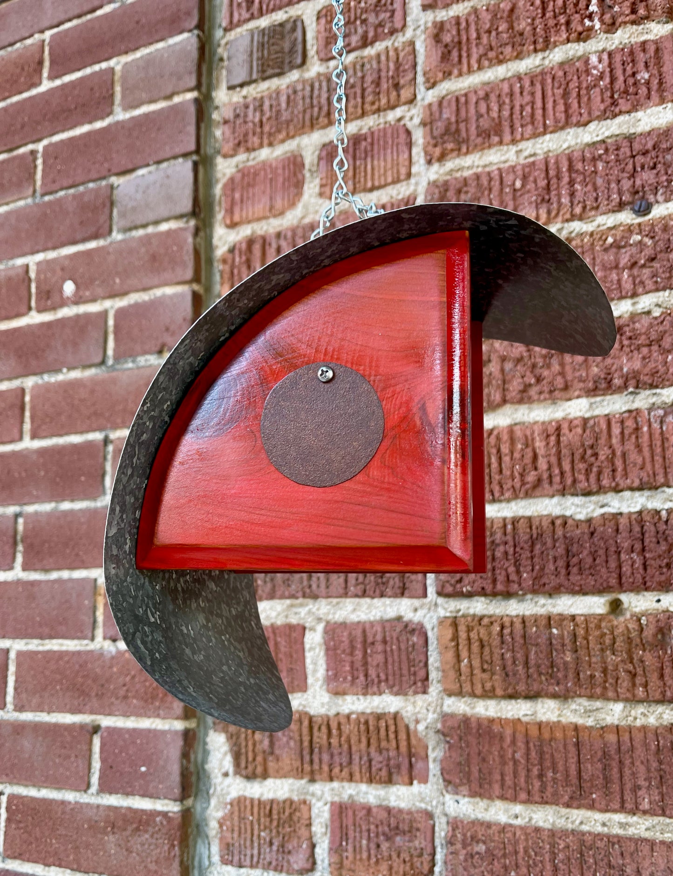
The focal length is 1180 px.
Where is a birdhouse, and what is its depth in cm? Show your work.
Position in the image: (326, 432)
Edges: (130, 649), (526, 218)
Span in the image = √((526 - 130)² + (649 - 218)²) = 585 px
True span ≈ 37.3 cm
Distance = focal length × true span / span in the image = 1180 × 37.3 / 585 = 75.2 cm
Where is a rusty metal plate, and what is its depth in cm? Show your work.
Position in the image: (322, 424)
Edges: (285, 476), (359, 373)
Span in the image = √((359 - 285)² + (476 - 373)²) = 127 px
True span ≈ 7.9 cm
Distance = focal length × true span / span in the image = 1180 × 7.9 / 127 = 73.4 cm
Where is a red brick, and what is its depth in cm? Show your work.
Position in the image: (332, 750)
Edges: (230, 748), (426, 752)
Span in the image = √((426 - 230)² + (752 - 748)²) = 196 px
True span ≈ 17.5 cm
Distance = focal length × true span / span in the image = 1180 × 17.5 / 196 = 105.4 cm
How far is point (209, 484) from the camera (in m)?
0.76
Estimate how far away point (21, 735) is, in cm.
118.1
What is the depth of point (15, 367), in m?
1.25
